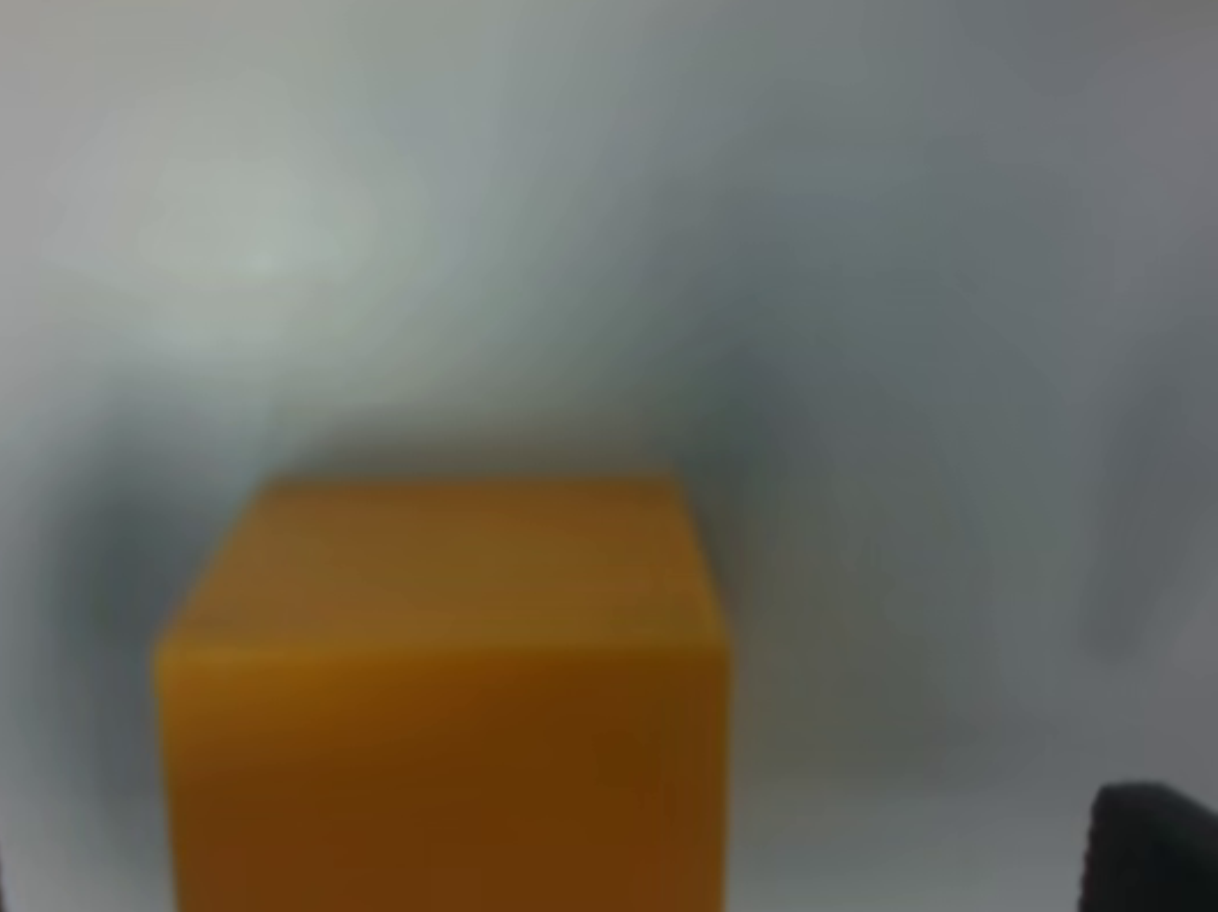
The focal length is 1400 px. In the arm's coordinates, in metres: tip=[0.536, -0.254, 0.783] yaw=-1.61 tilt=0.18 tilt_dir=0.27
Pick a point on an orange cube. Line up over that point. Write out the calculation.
Orange cube: pixel (447, 724)
Going straight down, the gripper lands at: (515, 864)
Offset right in the picture ≈ -0.006 m
Offset up in the picture ≈ 0.016 m
Picture right, in the arm's axes = (cos(yaw), sin(yaw)) = (cos(-1.61), sin(-1.61)) = (-0.039, -0.999)
Picture up, in the arm's axes = (-sin(yaw), cos(yaw)) = (0.999, -0.039)
Move = offset right · picture right + offset up · picture up = -0.006 · (-0.039, -0.999) + 0.016 · (0.999, -0.039) = (0.016, 0.005) m
New position = tip + move = (0.536, -0.254) + (0.016, 0.005) = (0.552, -0.249) m
Length of the move = √(0.016² + 0.005²) = 0.017 m
Lined up already (within 0.02 m)? 0.017 < 0.02, so yes
